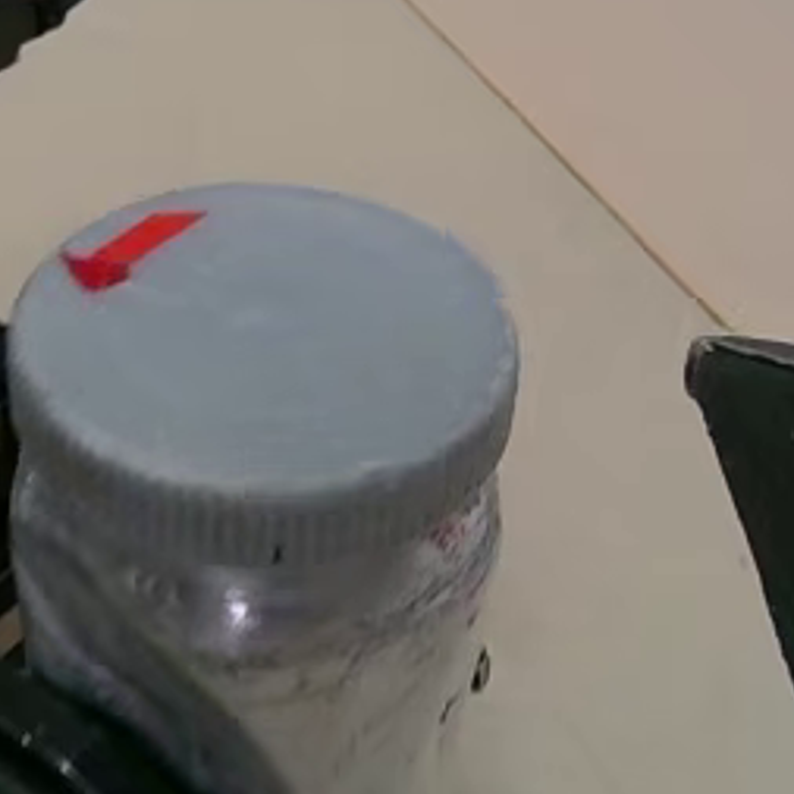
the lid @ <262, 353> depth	5 inches
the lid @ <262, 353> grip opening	2 inches
